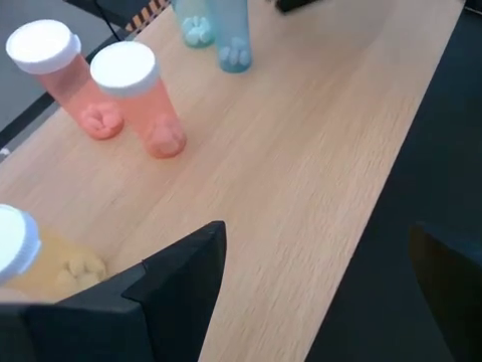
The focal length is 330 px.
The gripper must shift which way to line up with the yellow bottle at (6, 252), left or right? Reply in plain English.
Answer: Relative to the end effector, the yellow bottle at (6, 252) falls on the left.
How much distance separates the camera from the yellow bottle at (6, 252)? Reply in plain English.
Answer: Along the camera's viewing axis, the yellow bottle at (6, 252) is 100mm out.
